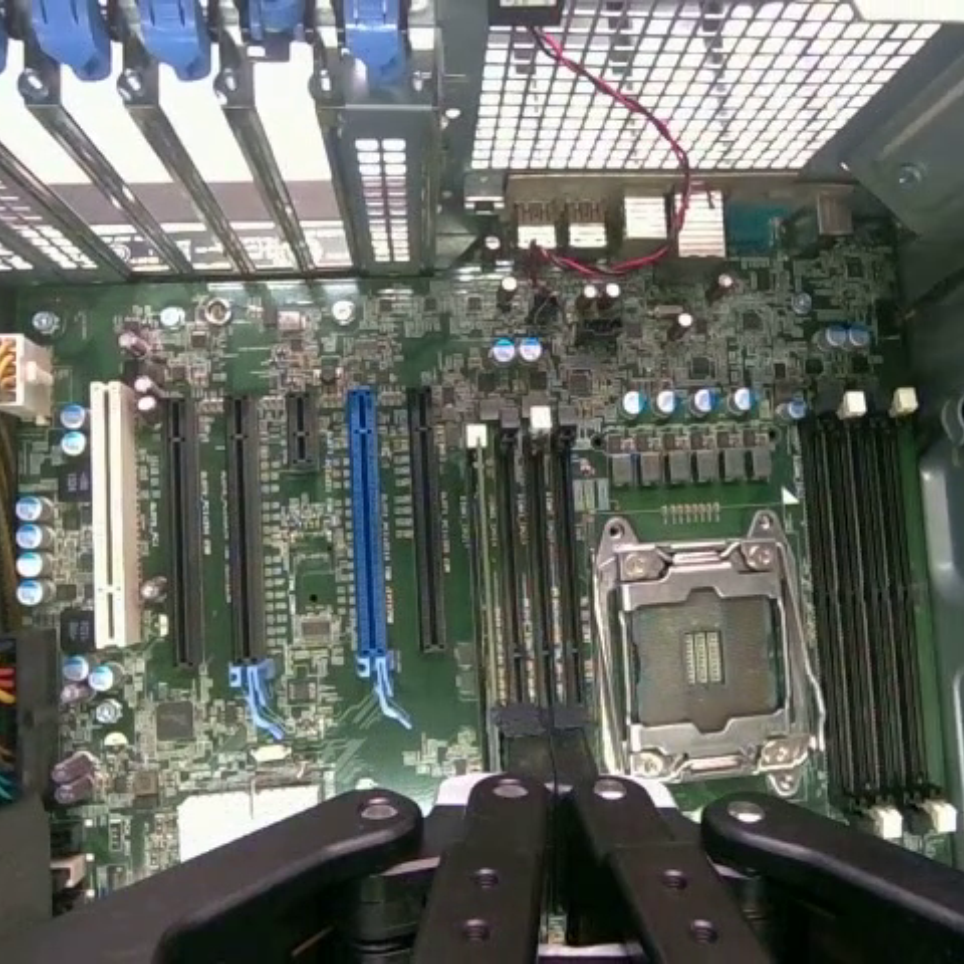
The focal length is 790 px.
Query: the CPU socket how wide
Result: approximately 7.8 cm
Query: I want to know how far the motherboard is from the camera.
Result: approximately 27.5 cm
